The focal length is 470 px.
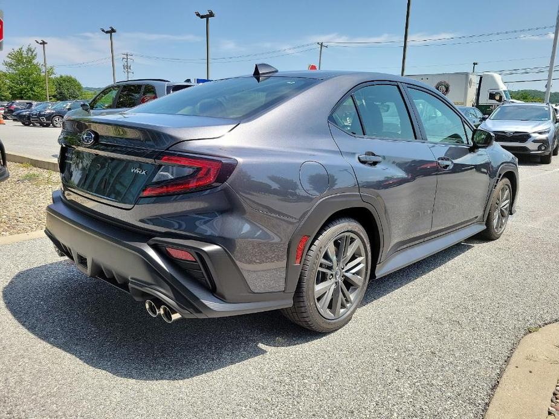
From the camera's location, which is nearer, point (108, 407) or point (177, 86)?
point (108, 407)

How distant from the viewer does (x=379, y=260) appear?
3.23 metres

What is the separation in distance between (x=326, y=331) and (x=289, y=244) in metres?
0.76

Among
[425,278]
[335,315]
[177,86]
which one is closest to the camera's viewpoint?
[335,315]

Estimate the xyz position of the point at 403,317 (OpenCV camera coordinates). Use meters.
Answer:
(0.86, 0.75, 3.24)

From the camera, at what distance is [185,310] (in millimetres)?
2289

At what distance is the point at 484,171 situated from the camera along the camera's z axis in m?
4.41

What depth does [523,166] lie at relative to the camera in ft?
41.1

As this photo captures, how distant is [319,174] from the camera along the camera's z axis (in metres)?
2.64

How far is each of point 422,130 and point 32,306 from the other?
3114 mm

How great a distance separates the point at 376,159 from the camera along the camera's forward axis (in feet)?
10.0

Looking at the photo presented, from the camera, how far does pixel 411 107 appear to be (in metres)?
3.63

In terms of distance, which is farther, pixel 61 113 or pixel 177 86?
pixel 61 113

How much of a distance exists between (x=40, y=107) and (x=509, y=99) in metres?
30.1

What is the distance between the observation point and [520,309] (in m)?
3.40

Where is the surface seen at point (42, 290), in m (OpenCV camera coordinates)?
(-1.76, 0.60, 3.48)

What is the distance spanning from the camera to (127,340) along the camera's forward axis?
9.19 feet

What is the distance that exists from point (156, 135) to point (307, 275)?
1119 mm

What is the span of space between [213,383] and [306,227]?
948 millimetres

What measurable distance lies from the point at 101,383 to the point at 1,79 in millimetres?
78685

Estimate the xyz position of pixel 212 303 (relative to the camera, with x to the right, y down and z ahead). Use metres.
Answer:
(-0.33, 0.47, 2.32)

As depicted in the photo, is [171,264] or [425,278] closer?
[171,264]

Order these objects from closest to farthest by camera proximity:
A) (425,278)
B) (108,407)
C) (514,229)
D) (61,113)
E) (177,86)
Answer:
(108,407) < (425,278) < (514,229) < (177,86) < (61,113)
